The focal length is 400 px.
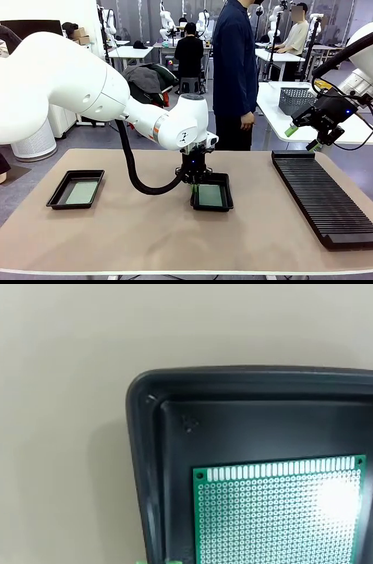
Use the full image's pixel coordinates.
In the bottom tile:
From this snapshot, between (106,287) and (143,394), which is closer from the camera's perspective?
(143,394)

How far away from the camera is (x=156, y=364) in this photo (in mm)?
150

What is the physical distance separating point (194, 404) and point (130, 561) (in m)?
0.07

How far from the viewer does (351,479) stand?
0.547ft

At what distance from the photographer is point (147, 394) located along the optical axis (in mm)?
123

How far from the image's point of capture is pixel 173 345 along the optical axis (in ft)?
0.49

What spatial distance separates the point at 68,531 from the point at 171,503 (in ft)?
0.15

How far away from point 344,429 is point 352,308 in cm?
5.3

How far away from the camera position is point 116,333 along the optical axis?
14.6cm

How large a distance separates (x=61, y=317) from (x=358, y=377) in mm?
111

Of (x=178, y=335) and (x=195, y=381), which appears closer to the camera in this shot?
(x=195, y=381)

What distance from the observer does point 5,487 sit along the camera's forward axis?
0.15 m

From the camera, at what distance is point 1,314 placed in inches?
5.46

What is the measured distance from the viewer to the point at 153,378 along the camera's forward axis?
0.393ft

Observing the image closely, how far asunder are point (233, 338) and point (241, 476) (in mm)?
56

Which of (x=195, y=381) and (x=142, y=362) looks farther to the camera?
(x=142, y=362)

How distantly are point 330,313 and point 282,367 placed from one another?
0.05 meters

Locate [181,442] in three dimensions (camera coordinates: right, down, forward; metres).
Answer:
(-0.002, 0.007, 0.154)

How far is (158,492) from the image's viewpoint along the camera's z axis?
147 millimetres

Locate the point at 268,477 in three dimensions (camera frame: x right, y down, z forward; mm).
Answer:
(35, 22, 161)

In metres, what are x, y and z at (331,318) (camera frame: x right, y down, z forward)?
(0.061, -0.045, 0.154)
